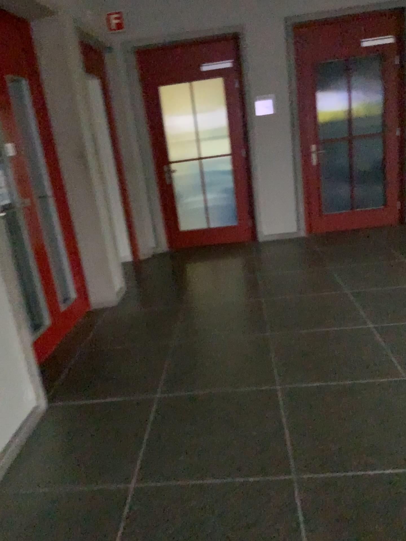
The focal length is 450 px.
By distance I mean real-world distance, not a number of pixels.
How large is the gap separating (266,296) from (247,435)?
5.89ft

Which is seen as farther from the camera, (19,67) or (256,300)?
(256,300)

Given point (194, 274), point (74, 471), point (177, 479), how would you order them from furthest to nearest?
1. point (194, 274)
2. point (74, 471)
3. point (177, 479)

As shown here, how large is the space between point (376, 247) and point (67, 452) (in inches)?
147

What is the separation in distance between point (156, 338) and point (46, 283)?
3.04ft

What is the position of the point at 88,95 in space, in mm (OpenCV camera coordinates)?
(-1039, -1557, 4164)

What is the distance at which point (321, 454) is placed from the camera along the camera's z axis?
1.98m

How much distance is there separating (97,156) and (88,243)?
858mm

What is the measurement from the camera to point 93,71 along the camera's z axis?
4516mm

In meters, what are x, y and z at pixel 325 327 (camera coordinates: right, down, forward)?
(0.86, 0.44, 3.15)

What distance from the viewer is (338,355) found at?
2.77 meters

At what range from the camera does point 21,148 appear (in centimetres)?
319

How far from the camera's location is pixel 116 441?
2.24m

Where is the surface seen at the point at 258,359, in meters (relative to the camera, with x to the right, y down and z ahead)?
(0.35, 0.60, 2.85)

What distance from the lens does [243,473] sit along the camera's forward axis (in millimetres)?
1930

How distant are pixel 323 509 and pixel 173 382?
120 cm

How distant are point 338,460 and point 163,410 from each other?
94cm

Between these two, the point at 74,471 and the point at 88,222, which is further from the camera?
the point at 88,222

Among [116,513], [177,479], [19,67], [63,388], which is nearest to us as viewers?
[116,513]

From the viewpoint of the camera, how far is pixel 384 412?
7.21ft

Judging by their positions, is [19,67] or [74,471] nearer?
[74,471]

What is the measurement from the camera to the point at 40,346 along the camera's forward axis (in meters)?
3.15

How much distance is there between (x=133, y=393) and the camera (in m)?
2.65
